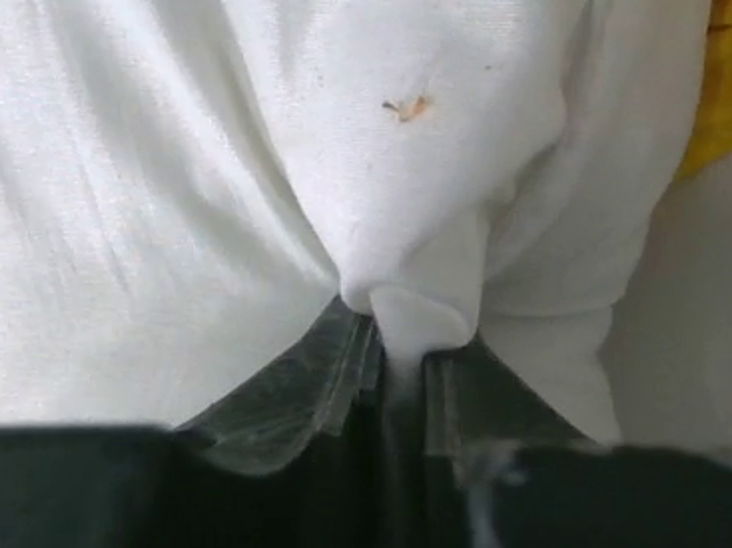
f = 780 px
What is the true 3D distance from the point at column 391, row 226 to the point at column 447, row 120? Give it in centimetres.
~1.8 centimetres
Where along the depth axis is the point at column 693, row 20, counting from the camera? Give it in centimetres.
Somewhere near 13.5 centimetres.
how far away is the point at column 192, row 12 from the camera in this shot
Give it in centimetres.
The point at column 192, row 12 sits about 14.2 centimetres away.
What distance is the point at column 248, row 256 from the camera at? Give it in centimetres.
Looks like 15.0 centimetres.
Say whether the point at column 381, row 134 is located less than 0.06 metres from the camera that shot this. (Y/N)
N
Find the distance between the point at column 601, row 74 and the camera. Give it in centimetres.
Estimated at 12.0 centimetres.
